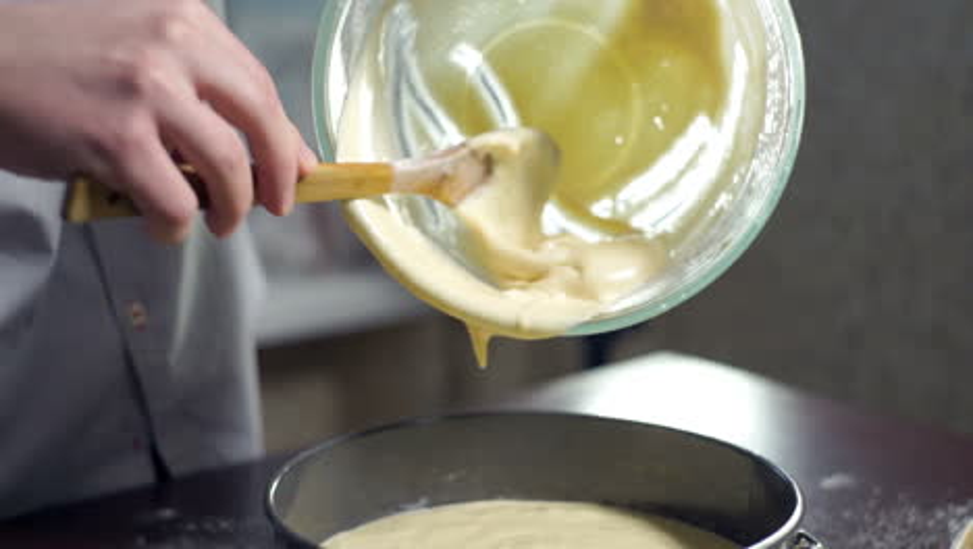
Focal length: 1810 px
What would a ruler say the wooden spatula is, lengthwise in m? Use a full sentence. The estimated length of the wooden spatula is 0.250 m.
